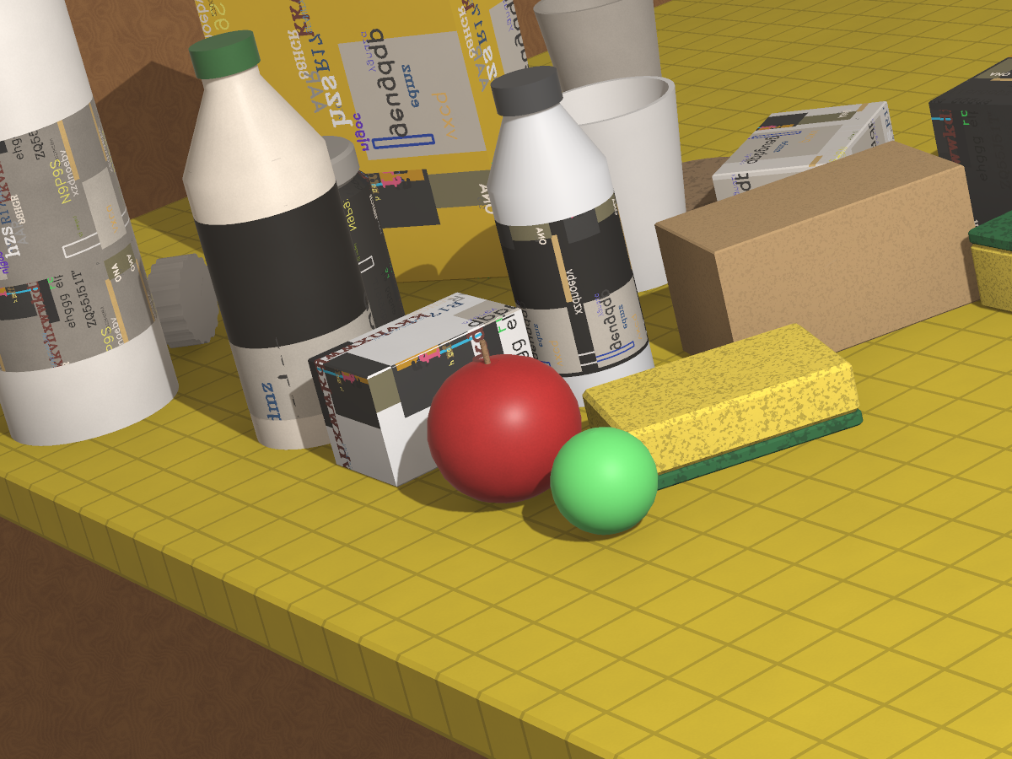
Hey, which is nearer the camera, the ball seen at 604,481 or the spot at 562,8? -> ball seen at 604,481
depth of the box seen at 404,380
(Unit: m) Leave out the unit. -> 1.19
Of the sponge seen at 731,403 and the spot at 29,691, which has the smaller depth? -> sponge seen at 731,403
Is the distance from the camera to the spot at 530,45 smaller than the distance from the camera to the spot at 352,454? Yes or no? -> no
